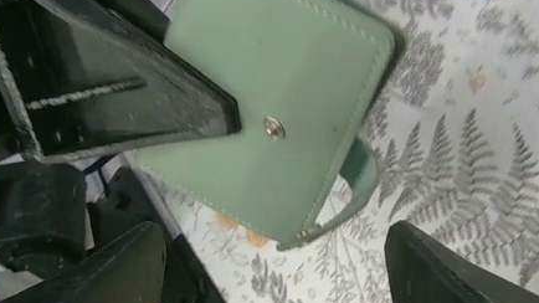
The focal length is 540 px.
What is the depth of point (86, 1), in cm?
19.1
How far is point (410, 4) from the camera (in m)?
0.394
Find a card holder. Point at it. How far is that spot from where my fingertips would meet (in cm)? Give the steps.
Where the fingertips would meet: at (274, 233), depth ~ 14.9 cm
Card holder: at (273, 34), depth ~ 17.0 cm
Ahead = object depth - fingertip depth = 17.0 - 14.9 = 2.1 cm
Right of the fingertips ~ 0.0 cm
Down from the fingertips ~ -6.1 cm
Distance = sqrt(ahead**2 + right**2 + down**2) = sqrt(2.1**2 + 0.0**2 + (-6.1)**2) = 6.5 cm
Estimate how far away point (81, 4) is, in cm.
18.9
